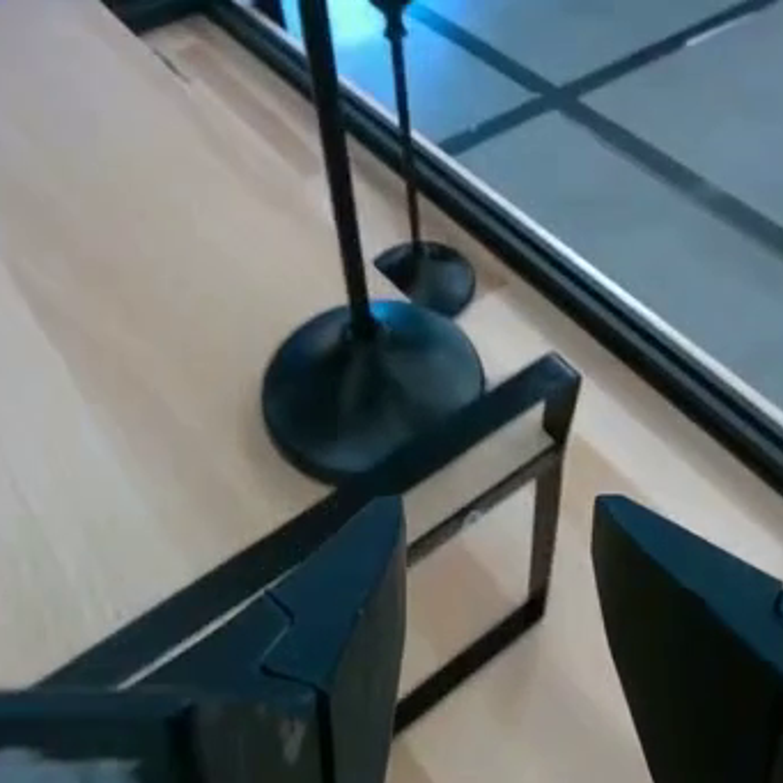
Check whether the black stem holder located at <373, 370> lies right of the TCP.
No
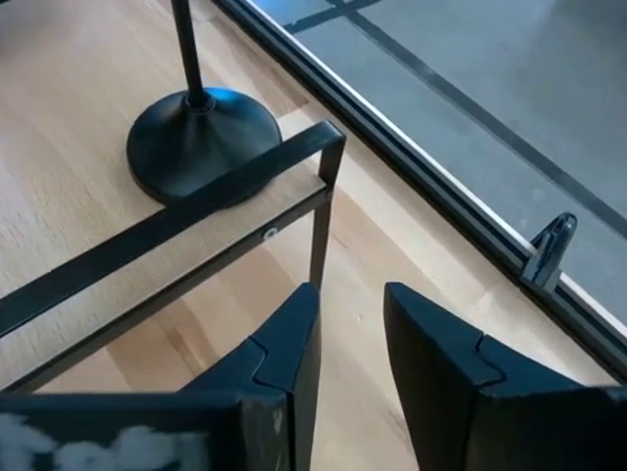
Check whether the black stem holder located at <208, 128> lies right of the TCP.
No
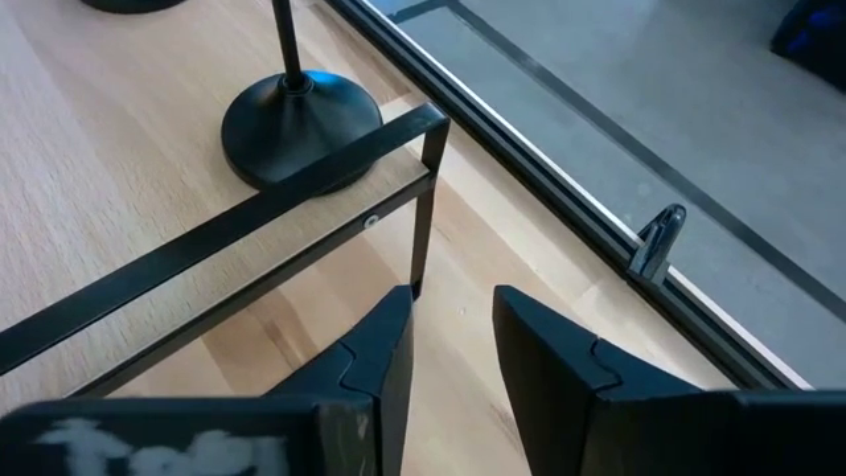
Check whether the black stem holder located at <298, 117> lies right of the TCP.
No
